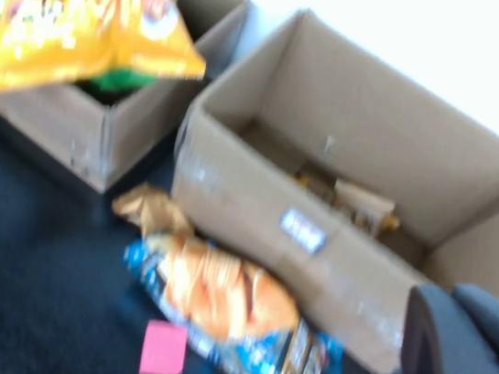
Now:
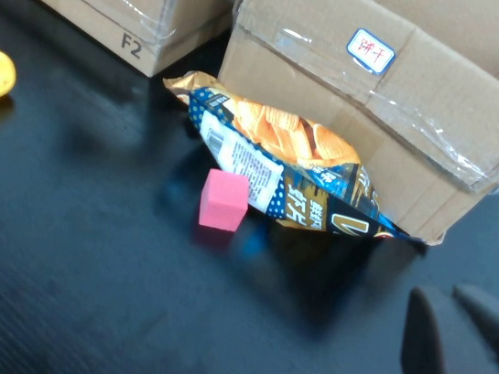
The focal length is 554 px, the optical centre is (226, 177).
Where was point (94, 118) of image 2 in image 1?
[39, 259]
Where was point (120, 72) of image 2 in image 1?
[70, 194]
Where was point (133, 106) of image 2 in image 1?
[80, 236]
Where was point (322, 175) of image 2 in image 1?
[252, 352]
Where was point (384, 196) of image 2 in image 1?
[329, 330]
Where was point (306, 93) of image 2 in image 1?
[250, 234]
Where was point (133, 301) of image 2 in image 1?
out of view
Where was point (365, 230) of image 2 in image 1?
out of view
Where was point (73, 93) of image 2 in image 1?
[19, 230]
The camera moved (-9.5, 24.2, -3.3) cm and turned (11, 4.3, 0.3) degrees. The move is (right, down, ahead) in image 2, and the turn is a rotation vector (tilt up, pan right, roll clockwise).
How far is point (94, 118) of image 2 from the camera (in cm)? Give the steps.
Match in image 1: (39, 259)
Lens distortion: small
Corrected for the turn = (39, 259) rotated by (-11, -4.3, -0.3) degrees = (-19, 378)
Shift in y = 378 − 118 = 260 px
Pixels from centre = 378 − 177 = 201 px
Depth = (focal length × move down − pixels from centre × move ahead) / shift = (554 × 24.2 − 201 × (-3.3)) / 260 = (13406.8 − (-663.3)) / 260 = 14070.1 / 260 = 54.1 cm
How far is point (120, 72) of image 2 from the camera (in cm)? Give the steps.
Match in image 1: (70, 194)
Lens distortion: small
Corrected for the turn = (70, 194) rotated by (-11, -4.3, -0.3) degrees = (20, 305)
Shift in y = 305 − 72 = 233 px
Pixels from centre = 305 − 177 = 128 px
Depth = (focal length × move down − pixels from centre × move ahead) / shift = (554 × 24.2 − 128 × (-3.3)) / 233 = (13406.8 − (-422.4)) / 233 = 13829.2 / 233 = 59.4 cm
